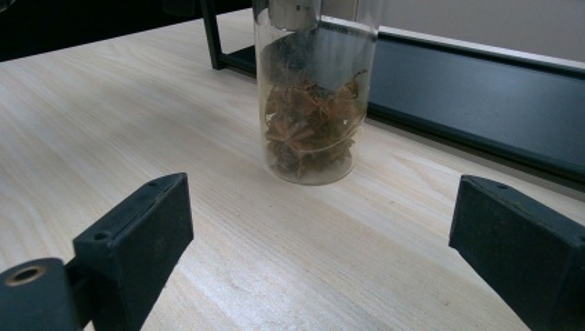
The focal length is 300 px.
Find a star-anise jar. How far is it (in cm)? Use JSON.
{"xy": [315, 33], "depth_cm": 14.3}
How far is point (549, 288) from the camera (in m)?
0.065
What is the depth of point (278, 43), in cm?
14.8
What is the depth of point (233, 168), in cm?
20.1
